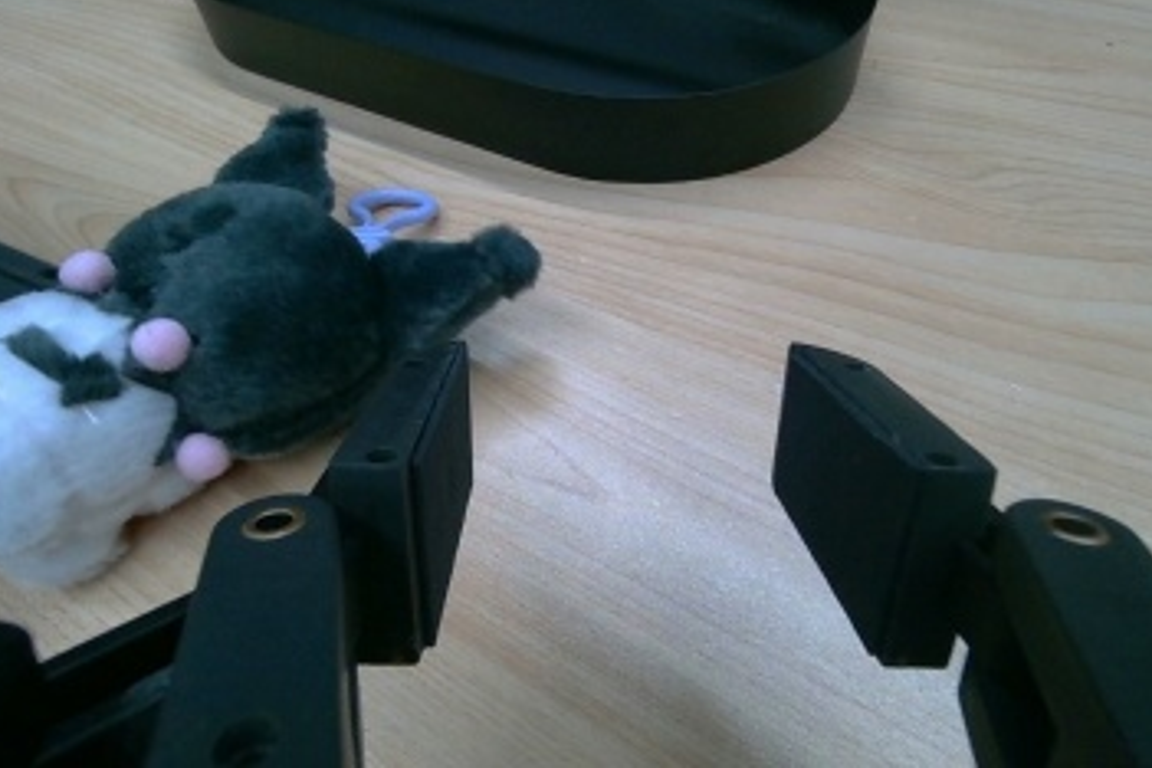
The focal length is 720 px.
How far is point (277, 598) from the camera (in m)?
0.06
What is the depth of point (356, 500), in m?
0.07
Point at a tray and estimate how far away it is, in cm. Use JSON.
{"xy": [713, 100], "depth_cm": 20.5}
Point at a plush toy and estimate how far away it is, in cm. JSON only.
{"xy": [77, 398], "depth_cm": 13.7}
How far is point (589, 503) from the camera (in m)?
0.16
